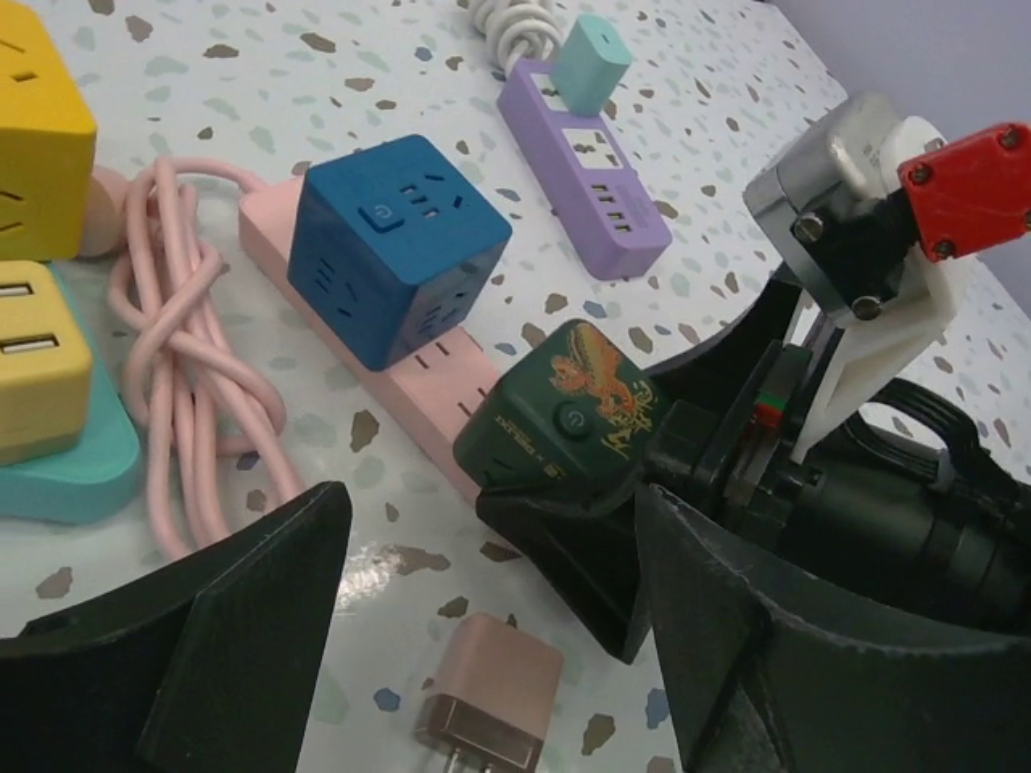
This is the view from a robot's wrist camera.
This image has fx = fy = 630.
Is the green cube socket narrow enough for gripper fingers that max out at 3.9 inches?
Yes.
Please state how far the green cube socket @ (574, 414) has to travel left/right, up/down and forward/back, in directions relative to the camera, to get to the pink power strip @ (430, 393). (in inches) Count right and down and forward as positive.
-2.2, -0.3, +2.3
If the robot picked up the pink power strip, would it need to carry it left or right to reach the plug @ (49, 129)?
left
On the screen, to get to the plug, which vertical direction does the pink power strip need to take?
up
